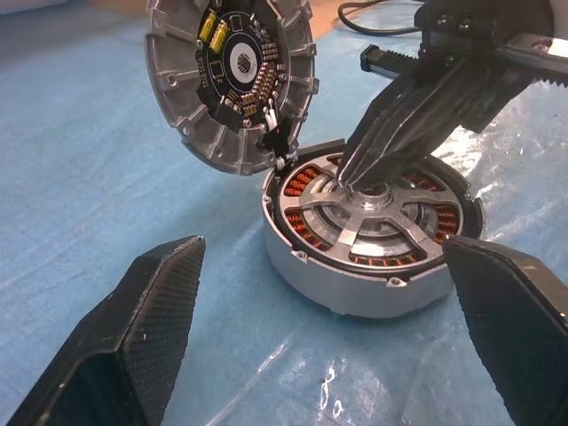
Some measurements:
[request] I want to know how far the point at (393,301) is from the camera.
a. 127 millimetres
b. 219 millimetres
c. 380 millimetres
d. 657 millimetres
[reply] a. 127 millimetres
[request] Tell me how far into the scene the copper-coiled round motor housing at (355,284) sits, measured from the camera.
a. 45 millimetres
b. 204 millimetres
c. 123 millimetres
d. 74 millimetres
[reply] c. 123 millimetres
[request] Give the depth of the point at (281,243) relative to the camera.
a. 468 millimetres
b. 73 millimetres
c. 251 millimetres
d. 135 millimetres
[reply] d. 135 millimetres
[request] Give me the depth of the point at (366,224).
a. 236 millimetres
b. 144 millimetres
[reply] b. 144 millimetres
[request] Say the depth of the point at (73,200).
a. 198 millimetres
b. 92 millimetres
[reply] a. 198 millimetres
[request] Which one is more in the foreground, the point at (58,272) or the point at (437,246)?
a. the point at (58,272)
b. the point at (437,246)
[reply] b. the point at (437,246)
